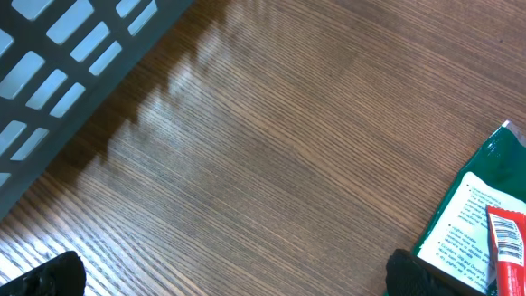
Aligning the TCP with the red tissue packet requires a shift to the right.
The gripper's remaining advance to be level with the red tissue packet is 3.6 in.
